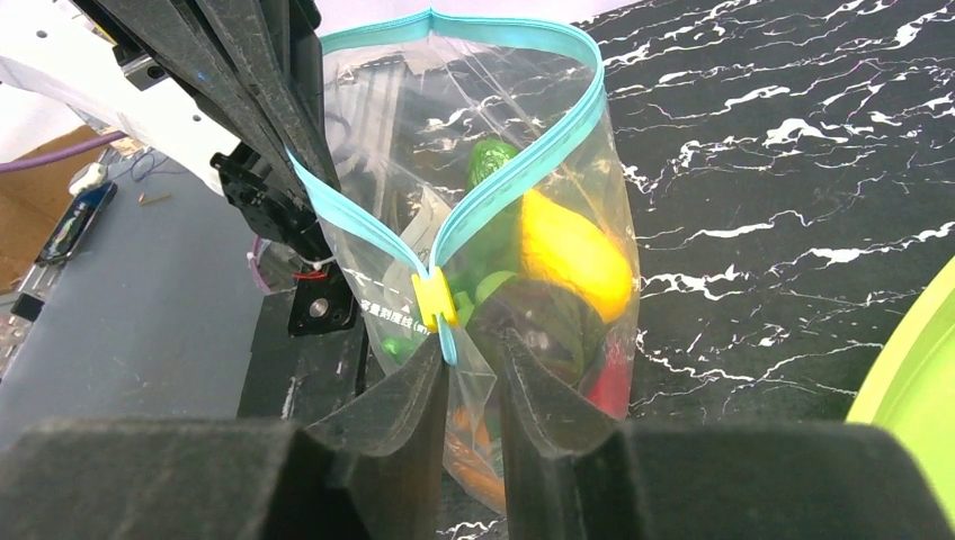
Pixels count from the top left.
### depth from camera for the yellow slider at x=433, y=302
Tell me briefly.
12.9 cm or so.

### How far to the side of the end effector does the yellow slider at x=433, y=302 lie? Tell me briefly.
Should be 1.0 cm left.

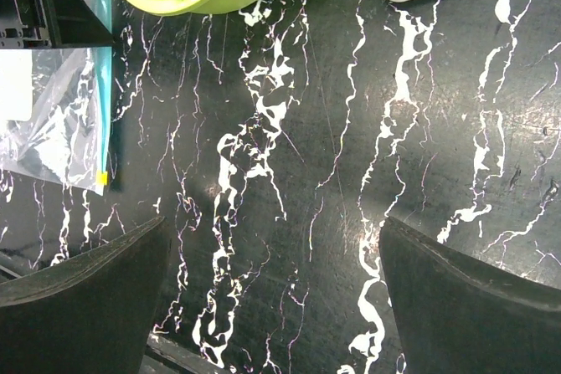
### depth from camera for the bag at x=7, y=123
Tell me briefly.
44.0 cm or so.

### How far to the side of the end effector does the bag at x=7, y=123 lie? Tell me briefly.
Should be 32.7 cm left.

